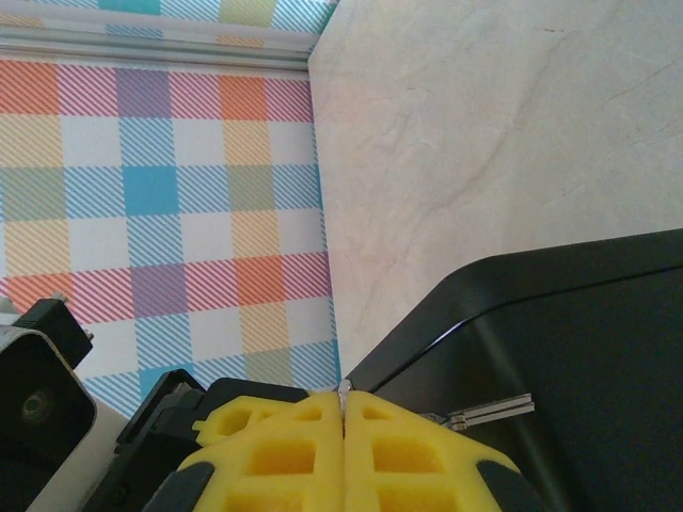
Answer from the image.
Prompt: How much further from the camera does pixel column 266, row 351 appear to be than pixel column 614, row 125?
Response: Roughly 52.3 cm.

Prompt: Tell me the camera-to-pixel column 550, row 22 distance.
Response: Roughly 29.0 cm.

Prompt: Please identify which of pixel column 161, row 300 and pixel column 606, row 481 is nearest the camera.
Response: Pixel column 606, row 481.

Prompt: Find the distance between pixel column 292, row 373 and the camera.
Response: Roughly 79.2 cm.

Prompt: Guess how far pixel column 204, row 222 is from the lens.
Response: Roughly 75.7 cm.

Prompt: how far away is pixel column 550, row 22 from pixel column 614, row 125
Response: Roughly 9.3 cm.

